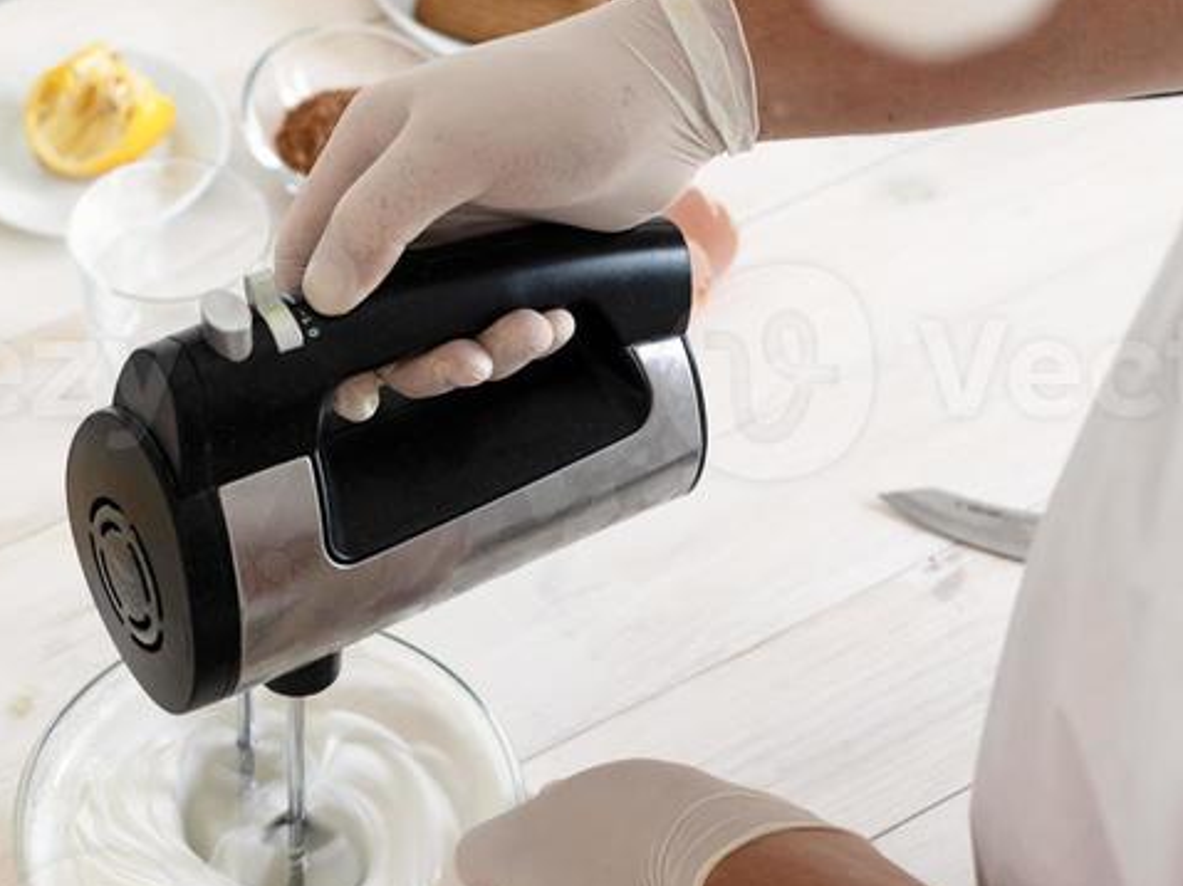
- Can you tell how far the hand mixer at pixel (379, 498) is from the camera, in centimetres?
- Maybe 110.4 centimetres.
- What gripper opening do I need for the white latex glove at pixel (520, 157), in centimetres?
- Something like 9.6 centimetres.
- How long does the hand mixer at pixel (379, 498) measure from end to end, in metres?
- Best guess, 0.206 metres.
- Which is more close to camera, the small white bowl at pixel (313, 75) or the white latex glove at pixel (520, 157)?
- That's the white latex glove.
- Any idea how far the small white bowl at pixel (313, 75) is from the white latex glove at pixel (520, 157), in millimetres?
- Close to 324 millimetres.
